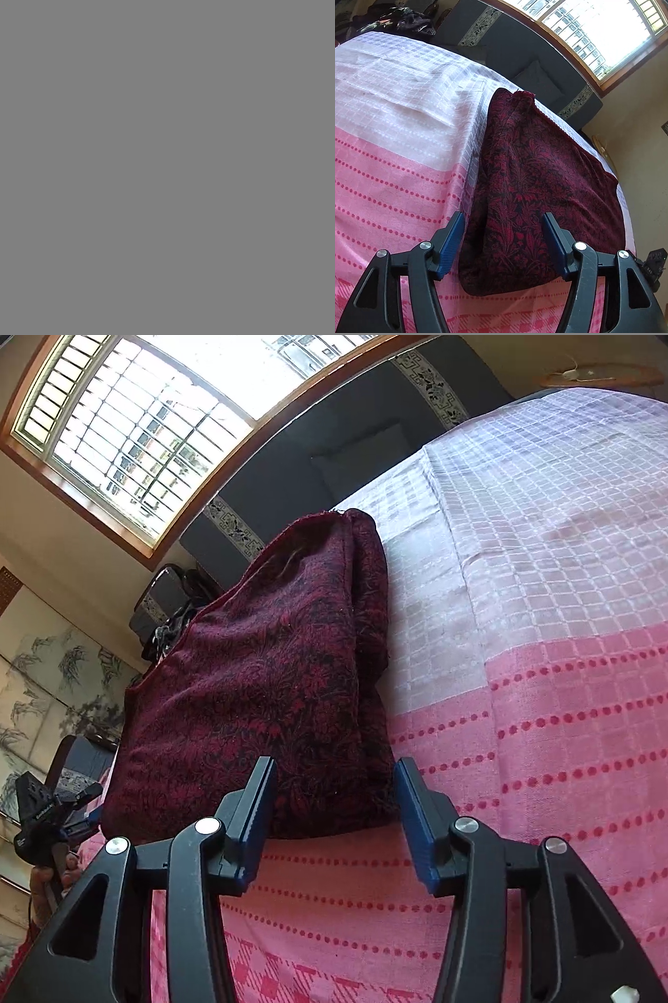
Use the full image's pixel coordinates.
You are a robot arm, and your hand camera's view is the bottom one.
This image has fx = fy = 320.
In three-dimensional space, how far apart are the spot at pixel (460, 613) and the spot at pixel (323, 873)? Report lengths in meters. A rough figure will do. Around 0.15 meters, point to point.
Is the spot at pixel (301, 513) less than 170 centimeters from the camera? Yes.
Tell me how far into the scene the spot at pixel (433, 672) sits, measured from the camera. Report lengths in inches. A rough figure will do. About 6 inches.
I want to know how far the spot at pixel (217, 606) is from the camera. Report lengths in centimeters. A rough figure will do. The depth is 30 centimeters.
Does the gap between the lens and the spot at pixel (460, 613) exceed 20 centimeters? No.
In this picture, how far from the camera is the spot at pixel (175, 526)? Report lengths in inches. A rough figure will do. About 54 inches from the camera.
